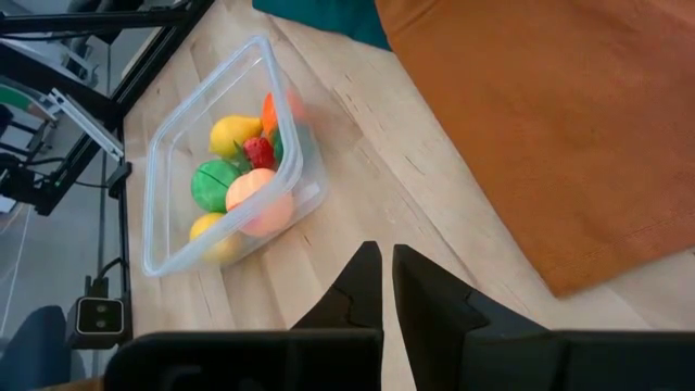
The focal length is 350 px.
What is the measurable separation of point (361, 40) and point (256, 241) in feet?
0.675

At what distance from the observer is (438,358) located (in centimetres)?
6.7

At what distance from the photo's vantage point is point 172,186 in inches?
14.07

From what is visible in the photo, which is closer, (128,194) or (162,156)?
(162,156)

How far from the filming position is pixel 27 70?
545 millimetres

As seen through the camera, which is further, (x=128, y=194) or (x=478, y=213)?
(x=128, y=194)

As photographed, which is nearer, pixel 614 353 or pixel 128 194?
pixel 614 353

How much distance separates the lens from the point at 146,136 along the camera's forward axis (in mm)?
558

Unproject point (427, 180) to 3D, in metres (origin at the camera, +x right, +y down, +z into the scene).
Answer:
(0.056, -0.012, 0.238)

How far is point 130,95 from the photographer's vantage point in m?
0.635

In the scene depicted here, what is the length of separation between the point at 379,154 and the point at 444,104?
0.059 meters

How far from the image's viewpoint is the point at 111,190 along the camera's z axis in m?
0.554

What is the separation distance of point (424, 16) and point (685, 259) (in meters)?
0.231

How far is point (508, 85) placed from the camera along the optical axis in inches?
8.72

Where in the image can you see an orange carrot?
[269, 109]

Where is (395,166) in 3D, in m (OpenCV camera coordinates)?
(0.038, -0.024, 0.256)

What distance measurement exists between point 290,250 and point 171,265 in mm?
90

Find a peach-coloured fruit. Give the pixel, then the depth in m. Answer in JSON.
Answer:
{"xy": [258, 198], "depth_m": 0.239}

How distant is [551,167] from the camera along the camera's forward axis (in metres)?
0.192
